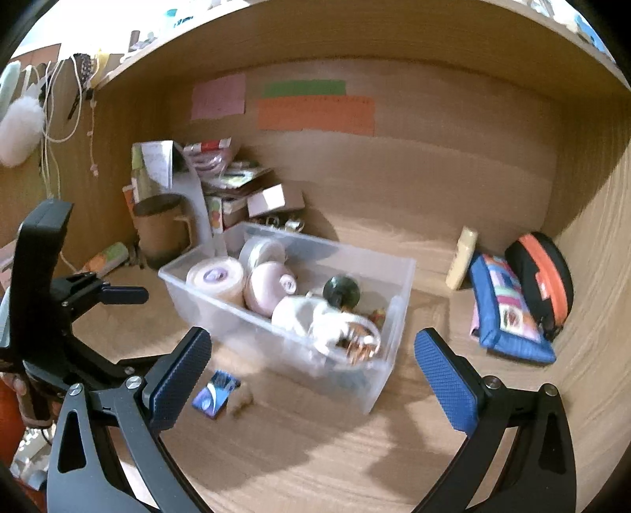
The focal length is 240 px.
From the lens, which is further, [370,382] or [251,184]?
[251,184]

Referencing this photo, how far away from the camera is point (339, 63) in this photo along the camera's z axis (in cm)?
28.6

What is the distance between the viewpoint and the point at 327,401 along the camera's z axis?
20.0 centimetres

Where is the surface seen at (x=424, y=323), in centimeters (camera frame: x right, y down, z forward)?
(14.7, 7.9, 28.8)

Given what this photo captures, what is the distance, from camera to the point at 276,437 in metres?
0.166

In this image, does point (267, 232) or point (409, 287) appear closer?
point (409, 287)

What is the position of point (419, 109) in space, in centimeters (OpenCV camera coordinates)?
(15.8, -22.5, 28.3)

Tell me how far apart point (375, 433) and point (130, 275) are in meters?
0.440

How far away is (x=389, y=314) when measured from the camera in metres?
0.278

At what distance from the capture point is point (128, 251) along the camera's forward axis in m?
0.385

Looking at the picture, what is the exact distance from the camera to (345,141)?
1.156 ft

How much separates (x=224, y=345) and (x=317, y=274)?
16.0 centimetres

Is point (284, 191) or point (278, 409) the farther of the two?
point (284, 191)

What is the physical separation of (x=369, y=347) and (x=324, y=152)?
1.067 feet

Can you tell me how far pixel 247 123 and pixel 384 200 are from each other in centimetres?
28.7

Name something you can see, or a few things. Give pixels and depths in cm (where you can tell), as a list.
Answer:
- blue patchwork pouch (508, 311): 20.8 cm
- clear plastic bin (398, 276)
- dark green bottle (341, 291): 24.9 cm
- small blue packet (216, 392): 19.4 cm
- black-and-orange case (546, 282)
- cream bottle (461, 258): 31.7 cm

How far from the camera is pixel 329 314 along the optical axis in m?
0.224

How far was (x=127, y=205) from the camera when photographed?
405 mm
